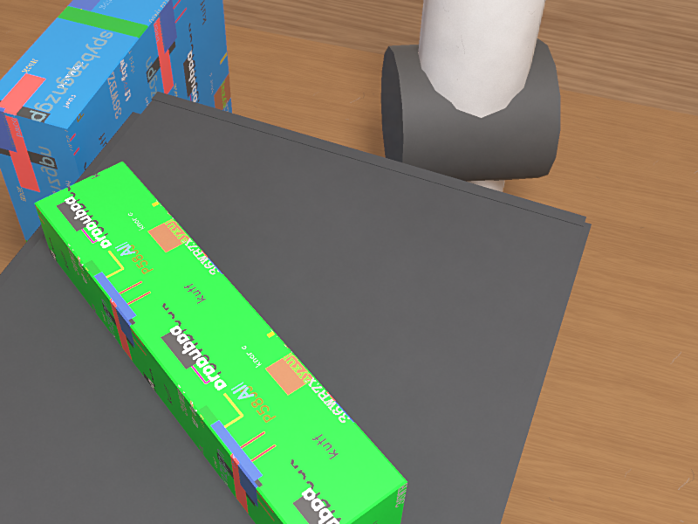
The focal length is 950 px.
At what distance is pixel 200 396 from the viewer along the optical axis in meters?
0.366

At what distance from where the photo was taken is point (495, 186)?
70.4 cm

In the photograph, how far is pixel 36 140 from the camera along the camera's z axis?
536 millimetres

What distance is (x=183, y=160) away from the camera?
1.646ft

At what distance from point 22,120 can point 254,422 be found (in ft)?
0.859

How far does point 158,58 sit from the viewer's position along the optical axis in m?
0.605

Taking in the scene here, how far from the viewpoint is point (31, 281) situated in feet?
1.466

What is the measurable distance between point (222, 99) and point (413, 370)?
37.8 centimetres

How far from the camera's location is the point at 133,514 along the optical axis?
0.374m

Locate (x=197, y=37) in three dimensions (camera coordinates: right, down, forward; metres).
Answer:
(-0.105, -0.155, 0.656)

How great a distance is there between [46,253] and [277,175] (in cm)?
12.2

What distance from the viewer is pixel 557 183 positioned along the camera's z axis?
0.889 m

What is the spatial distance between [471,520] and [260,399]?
0.097 metres

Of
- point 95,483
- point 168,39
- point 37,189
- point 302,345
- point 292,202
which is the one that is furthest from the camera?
point 168,39

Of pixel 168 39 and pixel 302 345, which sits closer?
pixel 302 345

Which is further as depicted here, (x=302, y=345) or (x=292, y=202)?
(x=292, y=202)

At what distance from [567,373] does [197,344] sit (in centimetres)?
44.3

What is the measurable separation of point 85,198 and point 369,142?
51.2cm

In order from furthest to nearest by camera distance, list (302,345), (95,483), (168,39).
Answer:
(168,39) → (302,345) → (95,483)

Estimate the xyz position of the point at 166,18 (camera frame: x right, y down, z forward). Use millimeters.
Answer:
(-116, -154, 601)

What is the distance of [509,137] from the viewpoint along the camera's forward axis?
645 mm

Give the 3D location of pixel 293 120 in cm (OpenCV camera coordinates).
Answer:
(-5.5, -14.0, 93.4)
